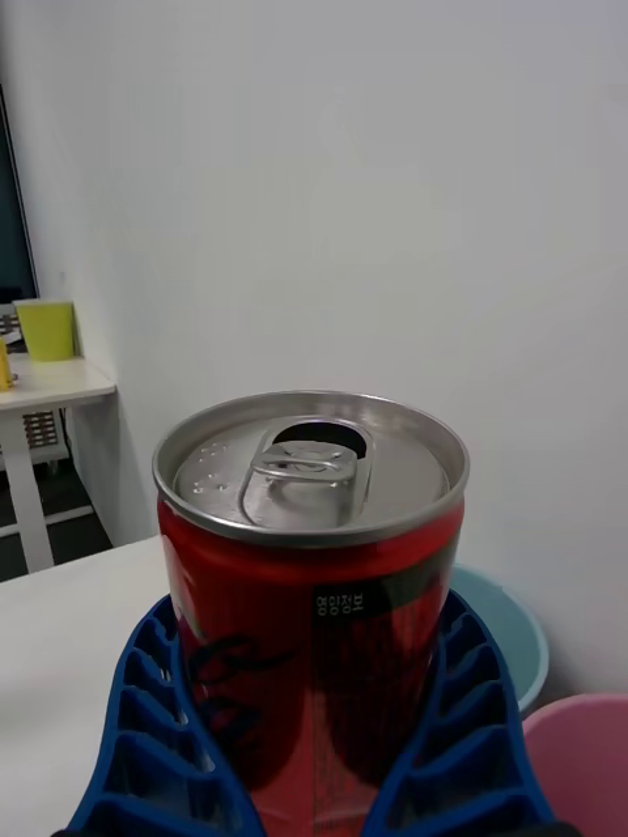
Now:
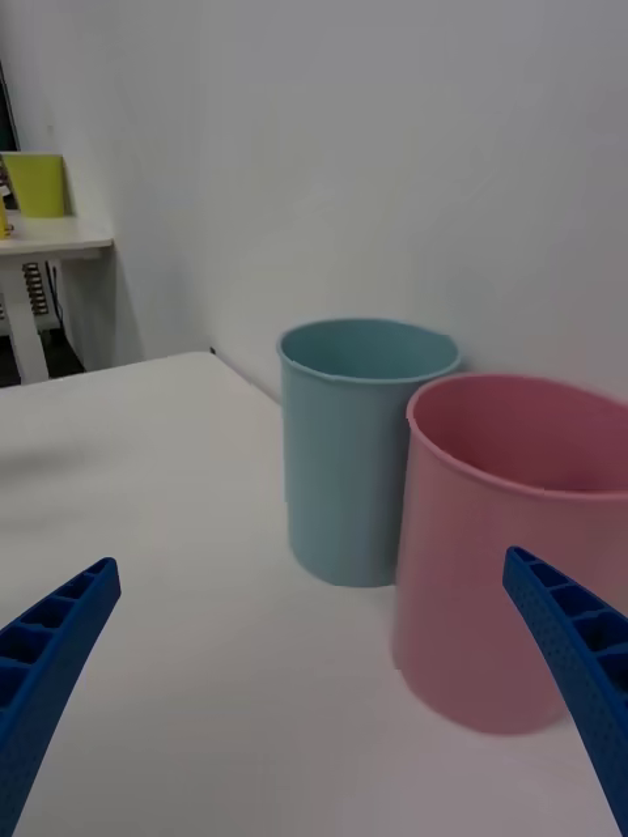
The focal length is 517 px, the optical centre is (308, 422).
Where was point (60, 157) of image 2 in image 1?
[71, 303]
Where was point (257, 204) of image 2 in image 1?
[259, 379]
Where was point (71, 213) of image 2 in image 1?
[79, 355]
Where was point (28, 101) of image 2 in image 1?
[45, 252]
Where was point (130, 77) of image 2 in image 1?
[131, 241]
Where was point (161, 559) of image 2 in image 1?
out of view
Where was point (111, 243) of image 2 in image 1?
[114, 390]
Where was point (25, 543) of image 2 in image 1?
out of view
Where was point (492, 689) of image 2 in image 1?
out of view
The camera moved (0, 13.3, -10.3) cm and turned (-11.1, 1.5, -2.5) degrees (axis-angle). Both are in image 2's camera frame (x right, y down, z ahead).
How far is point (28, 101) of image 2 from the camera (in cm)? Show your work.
Match in image 1: (45, 252)
Lens distortion: too large to triangulate
Depth by eye ≈ 222.5 cm
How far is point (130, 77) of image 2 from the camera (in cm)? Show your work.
Match in image 1: (131, 241)
Lens distortion: too large to triangulate
Depth by eye ≈ 108.4 cm
